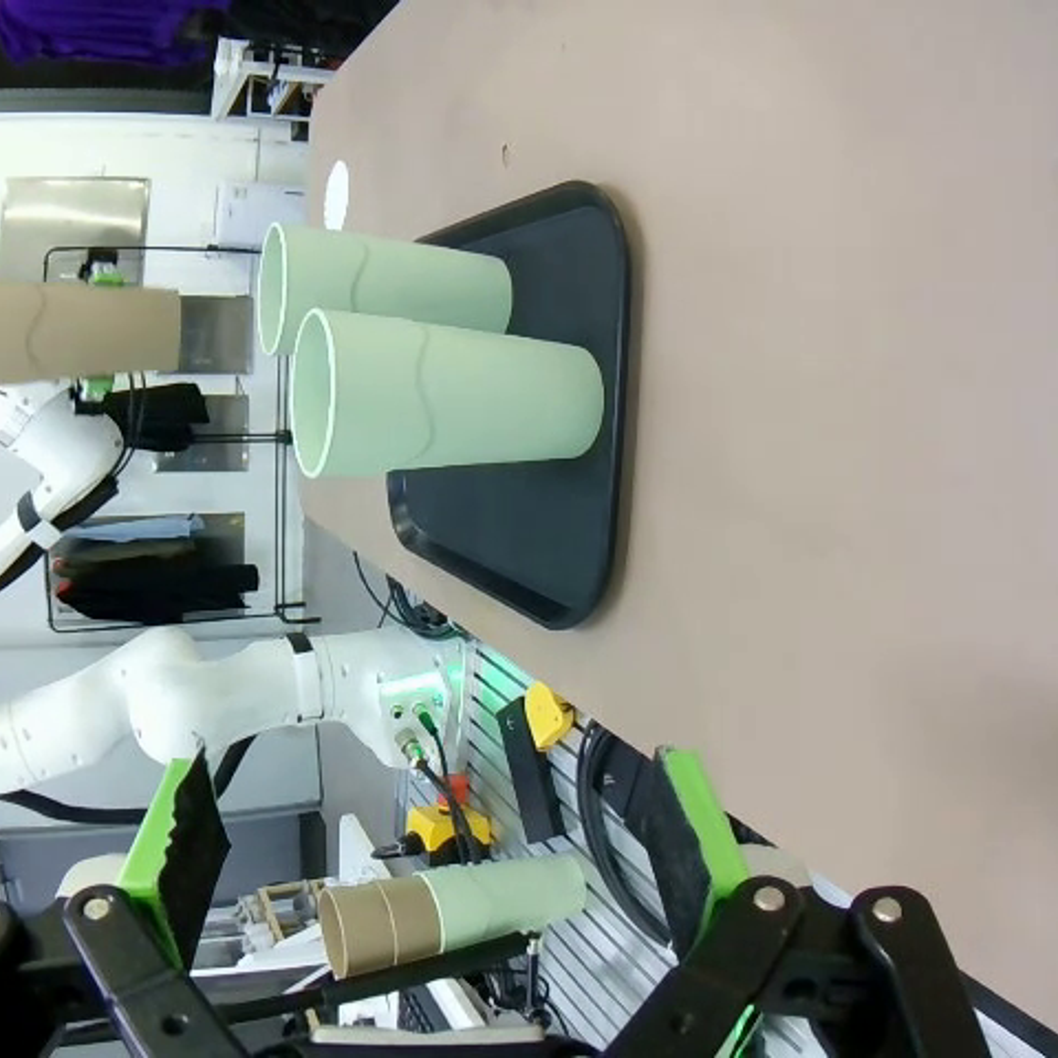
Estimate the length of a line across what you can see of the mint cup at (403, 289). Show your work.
True size ≈ 17.2 cm
Edges: (256, 289), (510, 289)
Apparent size = 510 − 256 = 254 px
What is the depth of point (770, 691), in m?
0.326
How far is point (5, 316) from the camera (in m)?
0.536
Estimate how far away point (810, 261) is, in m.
0.289
